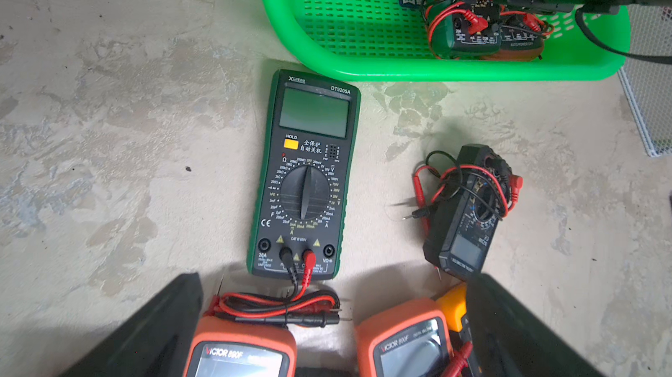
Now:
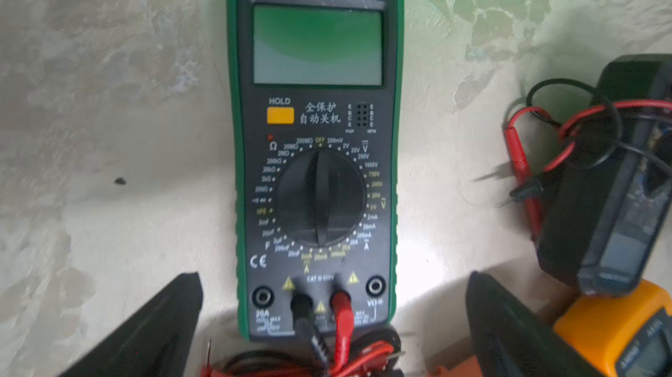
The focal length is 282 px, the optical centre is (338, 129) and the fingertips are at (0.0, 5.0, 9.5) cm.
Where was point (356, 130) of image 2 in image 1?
[329, 159]
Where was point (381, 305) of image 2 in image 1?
[330, 263]
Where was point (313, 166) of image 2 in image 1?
[304, 174]
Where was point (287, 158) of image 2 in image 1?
[290, 167]
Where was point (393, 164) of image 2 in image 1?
[346, 181]
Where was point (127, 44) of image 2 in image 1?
[209, 94]
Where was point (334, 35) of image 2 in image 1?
[323, 108]
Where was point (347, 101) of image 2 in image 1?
[326, 143]
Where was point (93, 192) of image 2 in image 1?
[171, 173]
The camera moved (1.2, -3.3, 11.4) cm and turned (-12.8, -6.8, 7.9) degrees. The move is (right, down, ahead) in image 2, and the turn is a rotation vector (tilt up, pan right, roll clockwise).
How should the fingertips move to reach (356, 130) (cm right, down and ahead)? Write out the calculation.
Same point in image 1: (329, 159)
Lens distortion: small, but non-square pixels can throw off triangulation
Depth by eye ~ 13.5 cm
Right of the camera = (x - centre x) * depth / focal length = (356 - 338) * 13.5 / 282 = 0.9 cm
Down from the camera = (y - centre y) * depth / focal length = (130 - 129) * 13.5 / 282 = 0.0 cm
From the fingertips = (right, down, depth) - fingertips = (0.9, 0.0, 13.5) - (0.0, 5.0, 9.5) = (0.9, -5.0, 4.0) cm
Between the fingers? no
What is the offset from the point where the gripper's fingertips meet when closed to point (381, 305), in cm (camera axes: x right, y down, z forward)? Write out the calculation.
Same point in image 1: (330, 263)
Lens distortion: small
Corrected for the turn = (330, 263) rotated by (12.8, 6.8, -7.9) degrees = (376, 190)
Disparity in y = 190 - 305 = -115 px
Pixels from centre = 190 - 129 = 61 px
Depth = (focal length * move down - pixels from centre * move ahead) / disparity = (282 * (-3.3) - 61 * 11.4) / (-115) = (-930.6 - 695.4) / (-115) = -1626 / (-115) = 14.1 cm
Right of the camera ~ 2.2 cm
Down from the camera ~ 8.2 cm
From the fingertips = (right, down, depth) - fingertips = (2.2, 8.2, 14.1) - (0.0, 5.0, 9.5) = (2.2, 3.2, 4.6) cm
Between the fingers? no
